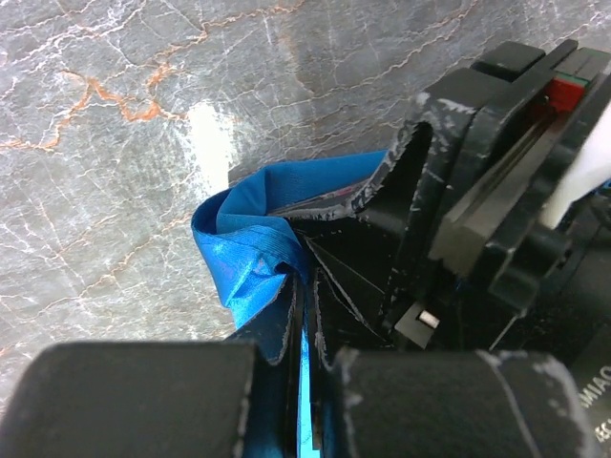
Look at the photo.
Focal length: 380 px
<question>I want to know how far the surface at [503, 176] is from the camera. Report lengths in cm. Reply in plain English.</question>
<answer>The z-distance from the camera to the surface at [503, 176] is 6.2 centimeters.</answer>
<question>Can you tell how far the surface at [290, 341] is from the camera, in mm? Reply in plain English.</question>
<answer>From where the picture was taken, the surface at [290, 341] is about 82 millimeters away.</answer>
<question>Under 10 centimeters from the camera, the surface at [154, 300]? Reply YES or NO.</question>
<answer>NO</answer>
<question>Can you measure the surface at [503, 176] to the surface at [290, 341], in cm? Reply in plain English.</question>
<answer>Measured point to point, the surface at [503, 176] and the surface at [290, 341] are 5.3 centimeters apart.</answer>
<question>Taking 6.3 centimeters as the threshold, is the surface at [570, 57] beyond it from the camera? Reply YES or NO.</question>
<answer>YES</answer>
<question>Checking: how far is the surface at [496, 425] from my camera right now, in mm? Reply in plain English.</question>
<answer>The depth of the surface at [496, 425] is 30 millimeters.</answer>
